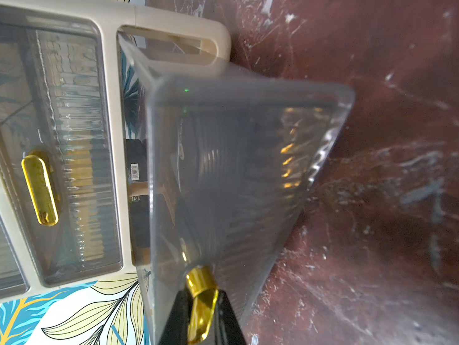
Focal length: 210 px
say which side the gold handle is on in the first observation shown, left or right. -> left
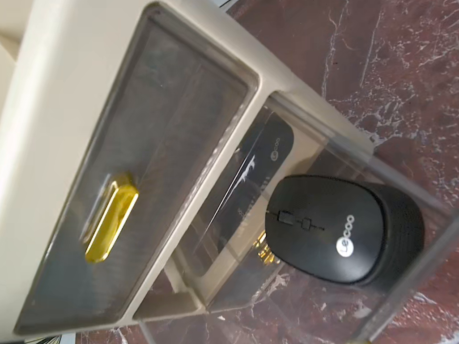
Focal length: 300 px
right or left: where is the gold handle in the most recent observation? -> left
